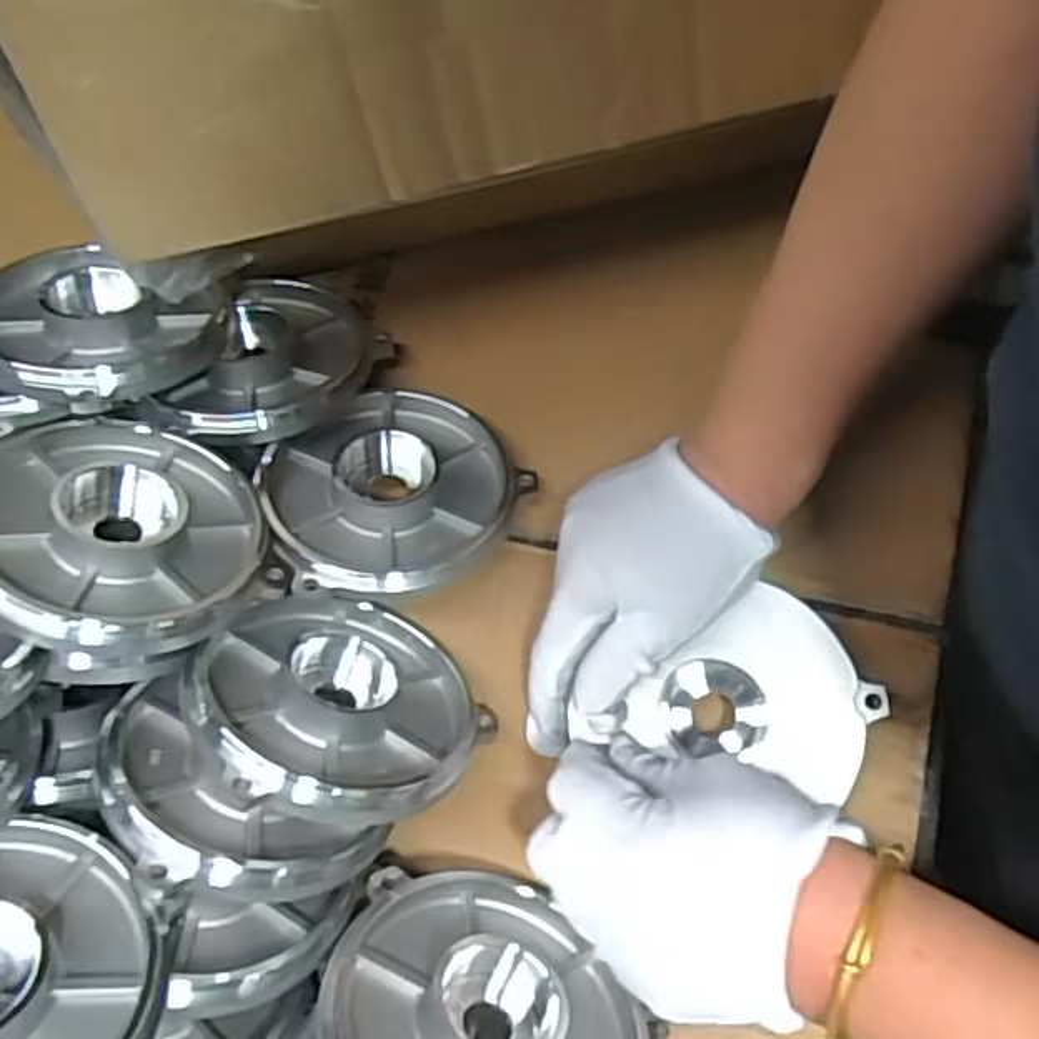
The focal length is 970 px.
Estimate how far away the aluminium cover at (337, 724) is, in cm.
37.4
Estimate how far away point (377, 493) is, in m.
0.41
